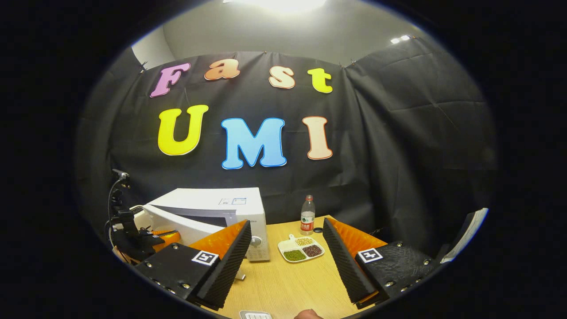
Can you tell if the microwave at (221, 202) is closer to the camera than the point at (214, 219)? (Y/N)
N
Taking depth into account, what's the distance between the microwave at (221, 202) and the point at (214, 219)? Report lengths in centimetres. Leave out the unit.
8.9
In this image, which is closer: the point at (313, 206) or the point at (377, 91)?
point at (313, 206)
How far back from the lens is the point at (388, 179)? Report lengths in centimetres. Leave out the unit.
67.4
The point at (246, 105): more than 40 cm from the lens or not? (Y/N)
Y
Camera distance of the point at (350, 170)? Report lengths in centimetres. Leave out the unit.
84.1
